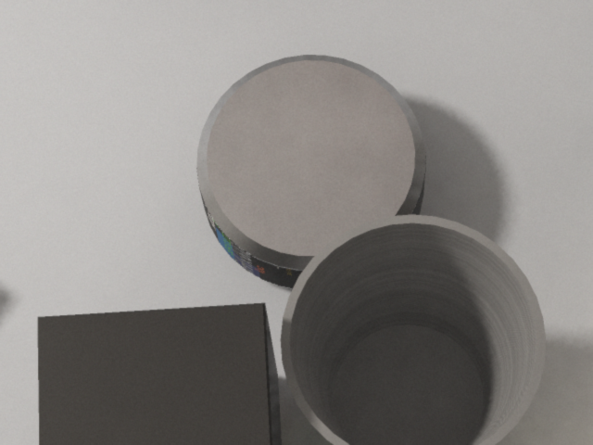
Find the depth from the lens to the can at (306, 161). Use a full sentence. From where the picture was taken, the can at (306, 161) is about 73.3 centimetres away.
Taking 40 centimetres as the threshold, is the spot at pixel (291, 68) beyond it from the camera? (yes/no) Yes
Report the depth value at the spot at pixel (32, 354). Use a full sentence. Relative to the camera, the spot at pixel (32, 354) sits at a depth of 75.0 centimetres.
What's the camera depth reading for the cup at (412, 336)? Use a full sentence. Looking through the camera, the cup at (412, 336) is about 74.3 centimetres away.
